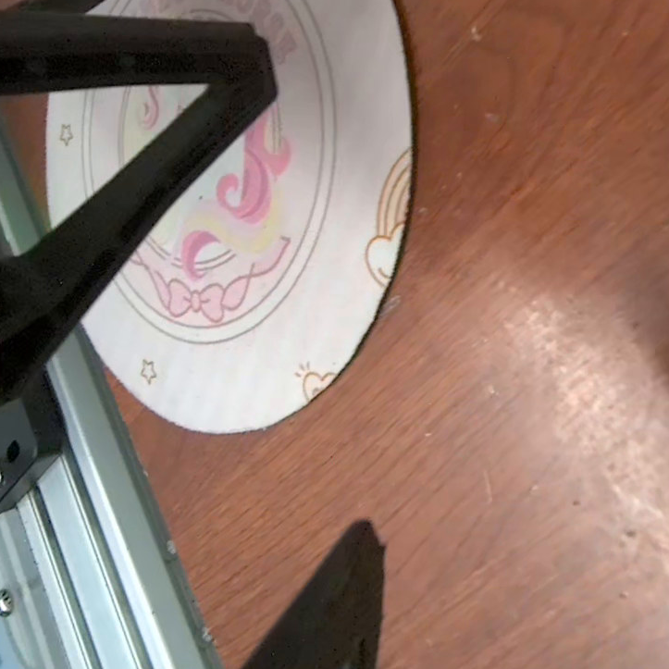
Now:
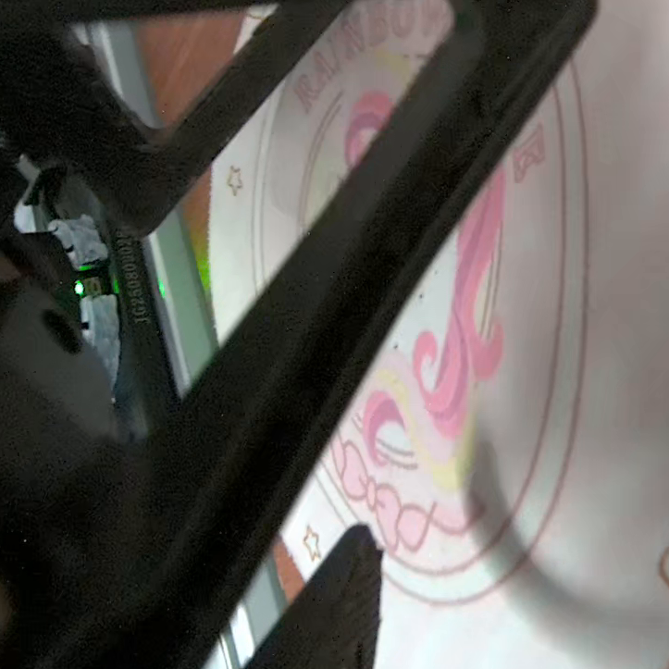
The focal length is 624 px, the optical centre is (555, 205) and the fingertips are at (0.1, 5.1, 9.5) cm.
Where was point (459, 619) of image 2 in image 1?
[267, 328]
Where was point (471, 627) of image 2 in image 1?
[274, 330]
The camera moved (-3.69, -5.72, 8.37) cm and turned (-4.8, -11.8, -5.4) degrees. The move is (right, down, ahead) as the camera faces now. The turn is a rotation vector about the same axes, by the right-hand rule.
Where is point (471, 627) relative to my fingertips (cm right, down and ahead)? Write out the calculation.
Match in image 1: (274, 330)
Lens distortion: small
With the camera's turn undone = (274, 330) rotated by (4.8, 11.8, 5.4) degrees = (412, 251)
Disparity in y = 251 - 627 = -376 px
Pixels from centre = 251 - 205 = 46 px
Depth = (focal length * move down - pixels from centre * move ahead) / disparity = (624 * (-5.72) - 46 * 8.37) / (-376) = (-3569.28 - 385.02) / (-376) = -3954.3 / (-376) = 10.5 cm
Right of the camera ≈ -1.4 cm
Down from the camera ≈ 6.6 cm
Offset = (right, down, depth) - fingertips = (-1.4, 6.6, 10.5) - (0.1, 5.1, 9.5) = (-1.5, 1.5, 1.0) cm
Between the fingers? no
